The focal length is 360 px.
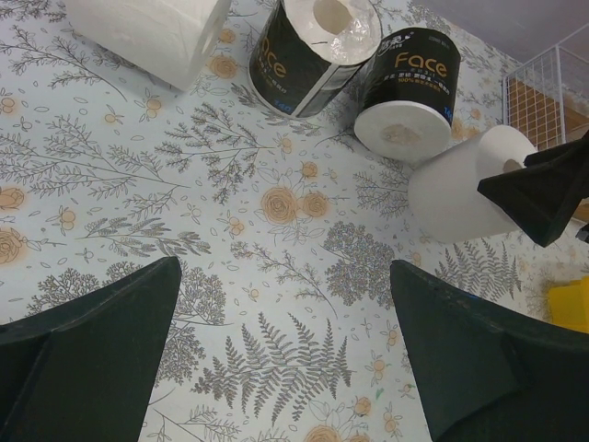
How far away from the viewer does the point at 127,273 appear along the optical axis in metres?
0.309

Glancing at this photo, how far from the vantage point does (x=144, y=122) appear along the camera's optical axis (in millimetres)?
341

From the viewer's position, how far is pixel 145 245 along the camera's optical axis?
319 mm

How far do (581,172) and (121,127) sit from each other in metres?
0.367

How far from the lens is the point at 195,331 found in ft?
1.048

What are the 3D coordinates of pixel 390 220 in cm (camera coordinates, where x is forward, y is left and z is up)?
(42.3, -12.1, 0.5)

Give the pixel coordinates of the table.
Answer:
(275,368)

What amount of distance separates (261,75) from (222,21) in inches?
2.43

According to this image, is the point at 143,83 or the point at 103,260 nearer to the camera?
the point at 103,260

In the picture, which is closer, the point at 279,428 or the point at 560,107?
the point at 279,428

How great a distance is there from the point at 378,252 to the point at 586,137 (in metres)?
0.217

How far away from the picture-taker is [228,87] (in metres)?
0.381

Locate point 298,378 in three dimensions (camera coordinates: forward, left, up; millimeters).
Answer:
(345, -11, -147)

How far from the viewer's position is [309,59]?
311 mm

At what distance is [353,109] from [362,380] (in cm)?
30.7

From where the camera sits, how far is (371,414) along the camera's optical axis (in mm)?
364

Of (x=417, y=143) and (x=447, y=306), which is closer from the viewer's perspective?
(x=447, y=306)

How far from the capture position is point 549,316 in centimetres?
49.0
